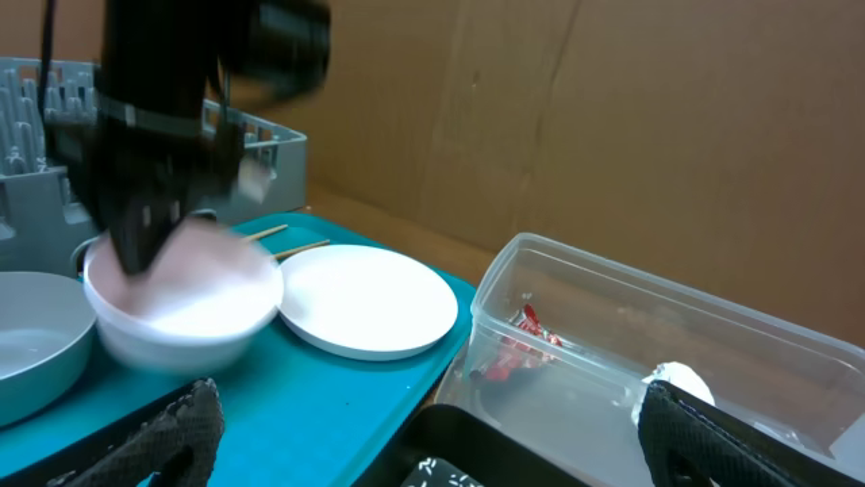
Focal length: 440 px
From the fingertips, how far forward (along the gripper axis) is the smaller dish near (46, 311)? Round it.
19 centimeters or so.
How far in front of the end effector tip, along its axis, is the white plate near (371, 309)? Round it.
The white plate near (371, 309) is 30 centimeters ahead.
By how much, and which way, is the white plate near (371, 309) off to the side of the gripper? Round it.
Roughly 6 centimeters left for the white plate near (371, 309).
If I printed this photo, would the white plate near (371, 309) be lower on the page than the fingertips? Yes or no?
No.
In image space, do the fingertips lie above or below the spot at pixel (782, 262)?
The fingertips appear below the spot at pixel (782, 262) in the image.
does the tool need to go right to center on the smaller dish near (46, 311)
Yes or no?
No
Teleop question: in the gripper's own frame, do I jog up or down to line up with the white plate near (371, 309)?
In the gripper frame, the vertical direction toward the white plate near (371, 309) is down.
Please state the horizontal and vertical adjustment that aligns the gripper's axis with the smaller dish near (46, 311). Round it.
The sideways and vertical offset from the gripper's axis to the smaller dish near (46, 311) is 28 centimeters left and 11 centimeters down.
